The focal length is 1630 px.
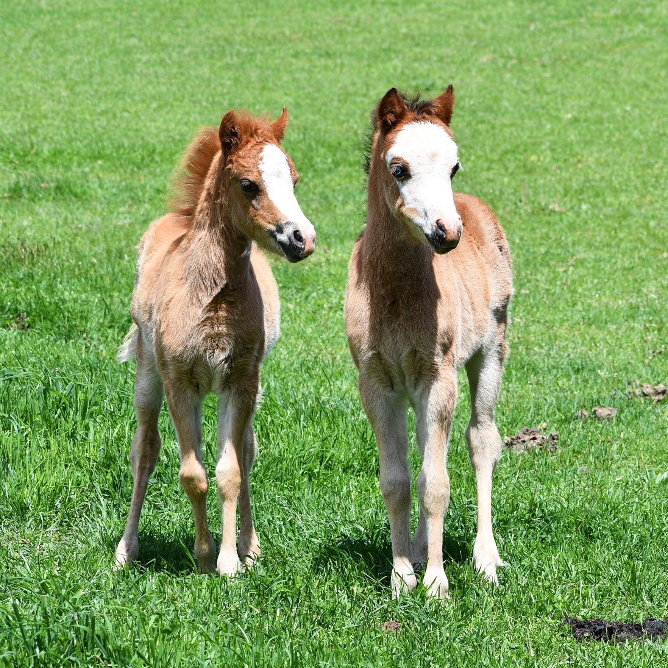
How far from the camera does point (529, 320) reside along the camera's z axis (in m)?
17.1

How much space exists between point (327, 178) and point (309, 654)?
73.0ft

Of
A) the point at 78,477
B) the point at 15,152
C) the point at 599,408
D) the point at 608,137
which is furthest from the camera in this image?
the point at 608,137

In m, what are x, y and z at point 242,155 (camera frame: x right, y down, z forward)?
(-0.44, -0.86, 7.82)

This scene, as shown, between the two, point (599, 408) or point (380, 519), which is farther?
point (599, 408)

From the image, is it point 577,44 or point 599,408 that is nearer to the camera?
point 599,408

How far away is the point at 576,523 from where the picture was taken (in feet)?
29.3

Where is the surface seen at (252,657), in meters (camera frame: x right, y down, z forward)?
(-0.30, 1.18, 5.95)

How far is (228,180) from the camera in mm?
7992

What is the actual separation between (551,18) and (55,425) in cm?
4472

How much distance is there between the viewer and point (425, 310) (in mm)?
7703

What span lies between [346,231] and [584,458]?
479 inches

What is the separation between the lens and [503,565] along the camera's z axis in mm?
8320

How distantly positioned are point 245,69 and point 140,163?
1586cm

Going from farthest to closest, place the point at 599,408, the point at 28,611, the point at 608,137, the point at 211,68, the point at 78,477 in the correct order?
the point at 211,68
the point at 608,137
the point at 599,408
the point at 78,477
the point at 28,611

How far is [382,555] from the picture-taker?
332 inches

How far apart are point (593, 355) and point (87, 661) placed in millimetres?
9886

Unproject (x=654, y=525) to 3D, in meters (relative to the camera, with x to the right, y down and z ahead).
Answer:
(1.73, 1.03, 8.84)

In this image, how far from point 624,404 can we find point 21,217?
34.1 feet

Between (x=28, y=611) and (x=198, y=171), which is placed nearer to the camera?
(x=28, y=611)

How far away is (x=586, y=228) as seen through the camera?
24.2 m

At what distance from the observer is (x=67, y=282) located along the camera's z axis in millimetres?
15352

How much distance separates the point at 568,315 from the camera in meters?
17.3
